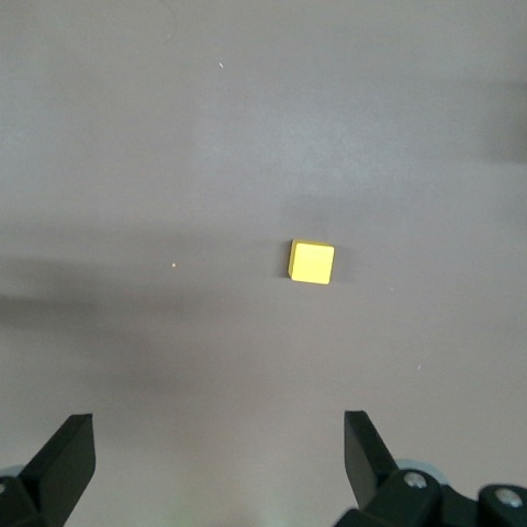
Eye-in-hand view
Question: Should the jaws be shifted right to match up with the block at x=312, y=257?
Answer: yes

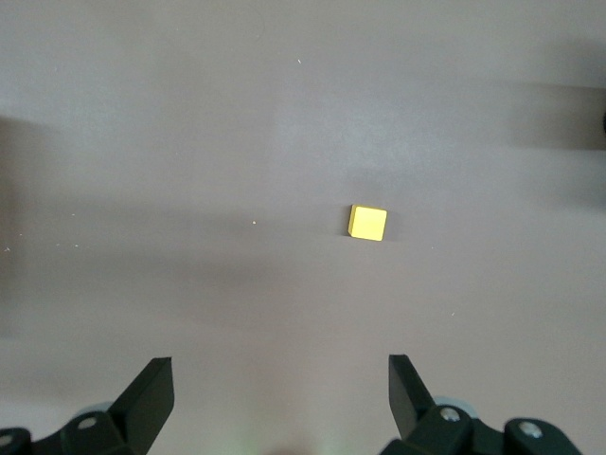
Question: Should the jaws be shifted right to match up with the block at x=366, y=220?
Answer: yes

